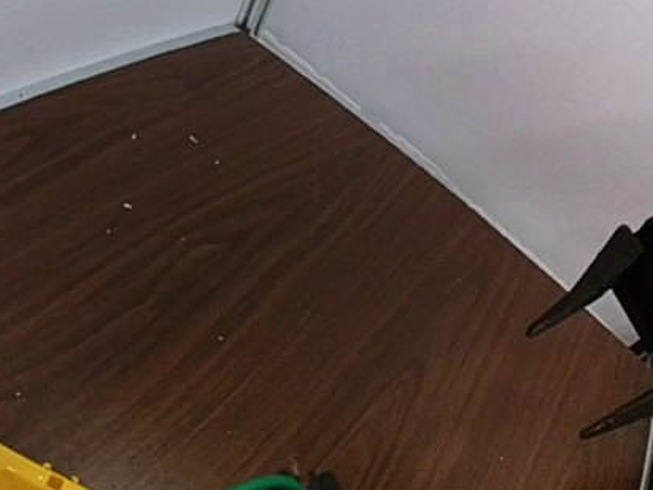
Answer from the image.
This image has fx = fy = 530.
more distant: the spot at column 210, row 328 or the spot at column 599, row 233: the spot at column 599, row 233
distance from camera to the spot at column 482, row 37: 23 inches
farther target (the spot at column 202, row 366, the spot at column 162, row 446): the spot at column 202, row 366
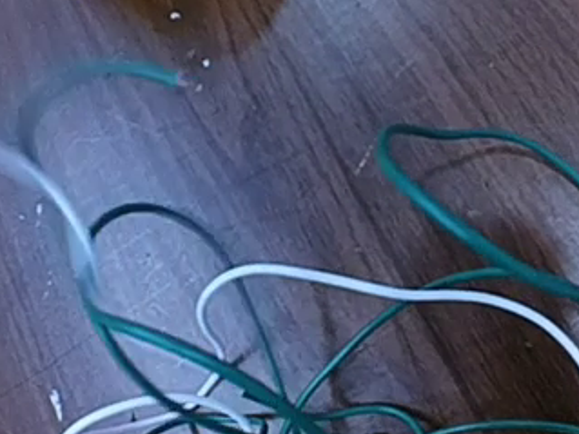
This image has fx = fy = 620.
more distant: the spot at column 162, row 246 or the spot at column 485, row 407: the spot at column 162, row 246
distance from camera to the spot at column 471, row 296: 5 inches
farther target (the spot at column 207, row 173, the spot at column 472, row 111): the spot at column 207, row 173
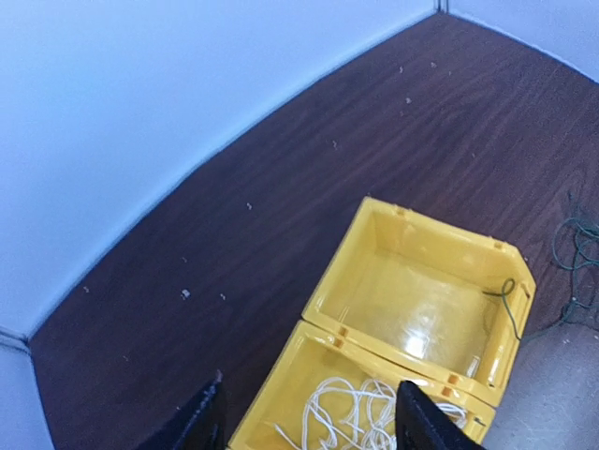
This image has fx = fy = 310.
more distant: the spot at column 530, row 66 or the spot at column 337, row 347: the spot at column 530, row 66
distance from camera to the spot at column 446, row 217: 13 inches
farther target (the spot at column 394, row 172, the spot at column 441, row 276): the spot at column 394, row 172
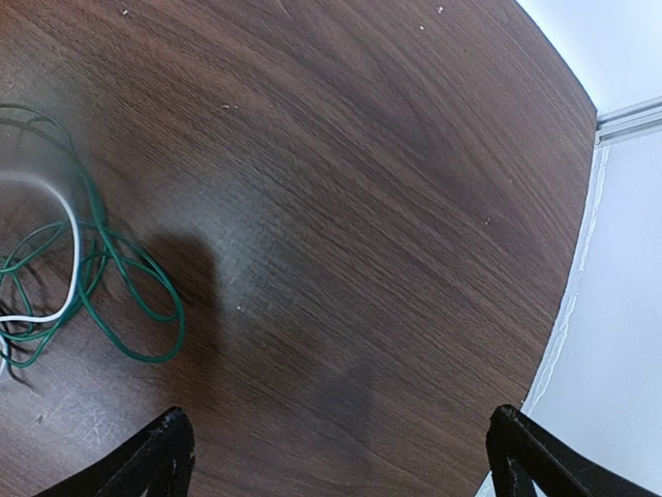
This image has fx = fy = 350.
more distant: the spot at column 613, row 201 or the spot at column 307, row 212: the spot at column 613, row 201
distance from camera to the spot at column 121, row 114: 5 inches
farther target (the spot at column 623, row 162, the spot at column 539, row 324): the spot at column 623, row 162
